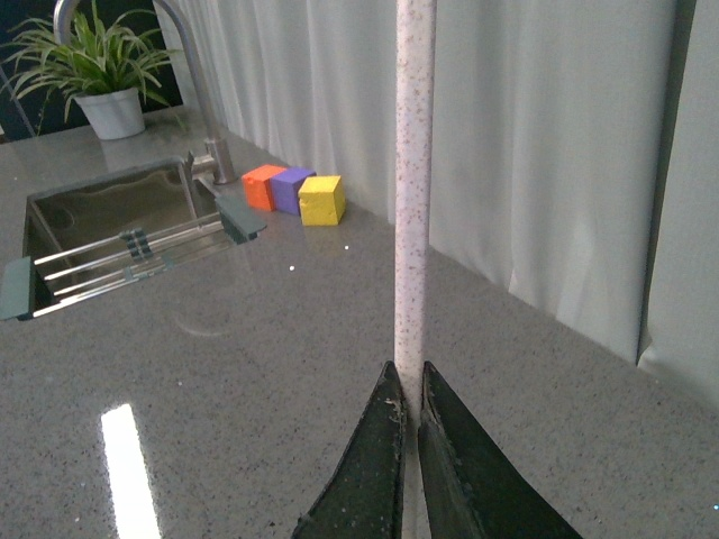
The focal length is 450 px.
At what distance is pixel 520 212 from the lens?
49.2 centimetres

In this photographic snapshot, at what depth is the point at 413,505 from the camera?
0.096 metres

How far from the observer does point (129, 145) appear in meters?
1.347

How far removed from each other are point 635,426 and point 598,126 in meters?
0.253

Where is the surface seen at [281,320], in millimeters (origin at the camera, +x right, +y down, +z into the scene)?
(-96, 56, 546)

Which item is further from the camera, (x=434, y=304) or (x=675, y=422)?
(x=434, y=304)

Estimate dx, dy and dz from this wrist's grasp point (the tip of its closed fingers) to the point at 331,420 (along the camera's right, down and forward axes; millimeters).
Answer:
(-34, 111, 308)

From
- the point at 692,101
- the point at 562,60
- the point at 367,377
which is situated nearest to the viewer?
the point at 692,101

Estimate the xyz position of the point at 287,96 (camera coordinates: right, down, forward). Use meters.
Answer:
(-0.149, -0.367, 0.913)

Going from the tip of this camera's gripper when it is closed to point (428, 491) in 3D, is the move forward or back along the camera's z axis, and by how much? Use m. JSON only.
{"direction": "back", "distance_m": 0.020}

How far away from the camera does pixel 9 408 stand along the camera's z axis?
1.534ft

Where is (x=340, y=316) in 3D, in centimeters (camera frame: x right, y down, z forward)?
(-2.3, 5.0, 54.2)

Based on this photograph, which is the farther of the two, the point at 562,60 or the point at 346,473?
the point at 562,60

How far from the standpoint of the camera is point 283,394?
44.2 centimetres

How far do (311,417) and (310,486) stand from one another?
0.071 meters

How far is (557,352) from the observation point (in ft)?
1.487

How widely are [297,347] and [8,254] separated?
638 mm

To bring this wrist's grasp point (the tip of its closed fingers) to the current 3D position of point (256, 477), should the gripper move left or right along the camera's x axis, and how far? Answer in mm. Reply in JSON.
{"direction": "left", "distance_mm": 93}

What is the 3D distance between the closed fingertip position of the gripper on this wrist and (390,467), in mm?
34

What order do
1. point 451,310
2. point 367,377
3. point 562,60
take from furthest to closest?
point 451,310 → point 367,377 → point 562,60

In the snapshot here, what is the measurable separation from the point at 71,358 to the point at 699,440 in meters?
0.637

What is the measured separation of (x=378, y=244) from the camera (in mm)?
684

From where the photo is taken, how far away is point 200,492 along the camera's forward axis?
1.180 feet

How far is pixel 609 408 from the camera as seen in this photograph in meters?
0.388

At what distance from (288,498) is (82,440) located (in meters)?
0.219

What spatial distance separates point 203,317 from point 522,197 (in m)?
0.410

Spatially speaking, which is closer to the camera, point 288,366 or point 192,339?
point 288,366
